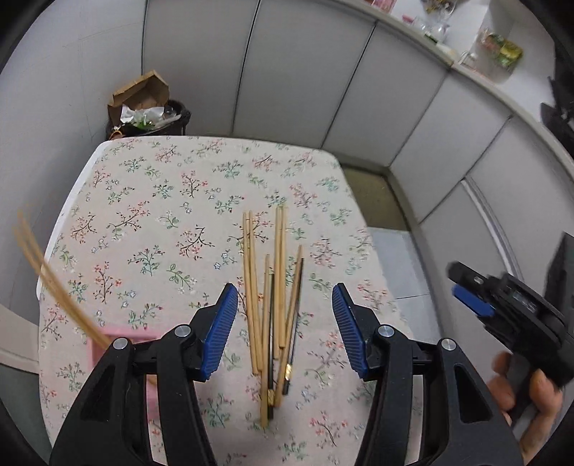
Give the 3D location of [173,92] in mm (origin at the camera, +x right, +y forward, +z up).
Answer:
(-432, 632, 543)

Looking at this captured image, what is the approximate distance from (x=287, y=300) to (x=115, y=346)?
24.8 centimetres

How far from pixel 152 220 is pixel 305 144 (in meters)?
0.79

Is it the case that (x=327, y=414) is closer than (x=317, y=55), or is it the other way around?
(x=327, y=414)

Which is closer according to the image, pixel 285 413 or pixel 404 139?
pixel 285 413

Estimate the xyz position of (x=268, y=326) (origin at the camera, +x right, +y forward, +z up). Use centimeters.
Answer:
(-2.3, 26.4, -11.7)

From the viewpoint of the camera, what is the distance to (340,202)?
0.42 metres

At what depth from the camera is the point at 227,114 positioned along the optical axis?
2.503ft

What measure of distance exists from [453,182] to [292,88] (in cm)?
71.1

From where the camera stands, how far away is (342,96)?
0.73m

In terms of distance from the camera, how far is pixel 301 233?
36.0 cm

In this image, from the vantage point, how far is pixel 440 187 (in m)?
0.73

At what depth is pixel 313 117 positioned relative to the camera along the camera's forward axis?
2.668ft

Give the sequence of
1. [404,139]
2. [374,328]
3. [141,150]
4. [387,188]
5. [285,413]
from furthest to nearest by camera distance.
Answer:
[387,188] → [404,139] → [141,150] → [285,413] → [374,328]

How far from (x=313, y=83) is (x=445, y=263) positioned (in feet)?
2.79

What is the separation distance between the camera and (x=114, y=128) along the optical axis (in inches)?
17.75

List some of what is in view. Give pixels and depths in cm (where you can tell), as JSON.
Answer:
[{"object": "pink basket", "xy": [97, 353]}, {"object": "loose chopsticks", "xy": [272, 305], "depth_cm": 28.4}, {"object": "floral desk", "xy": [161, 200], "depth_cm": 32.0}]

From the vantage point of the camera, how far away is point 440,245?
72.3cm
